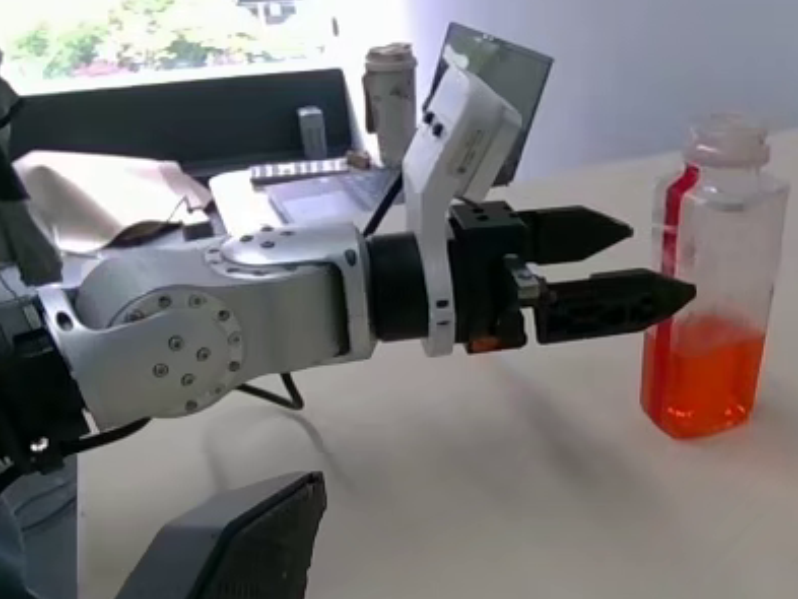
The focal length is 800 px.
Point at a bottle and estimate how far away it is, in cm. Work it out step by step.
Location: (709, 279)
Edge pixels: (692, 437), (739, 123)
Size in the image = √((739 - 692)² + (437 - 123)²) = 317 px
Actual size ≈ 15.3 cm
Depth = focal length · actual size / size in the image = 800 · 15.3 / 317 = 38.6 cm
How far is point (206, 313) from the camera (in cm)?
30.7
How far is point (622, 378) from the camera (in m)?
0.470
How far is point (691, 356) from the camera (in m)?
0.392
